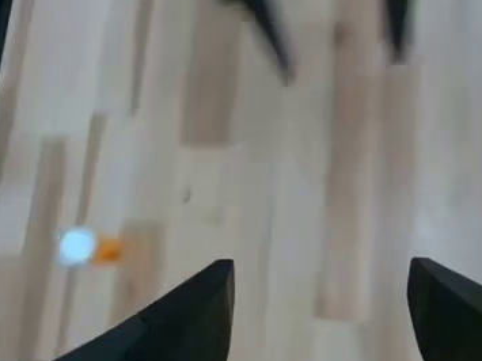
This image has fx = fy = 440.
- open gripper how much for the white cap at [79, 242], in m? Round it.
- 0.03 metres
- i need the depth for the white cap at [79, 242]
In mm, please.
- 330 millimetres
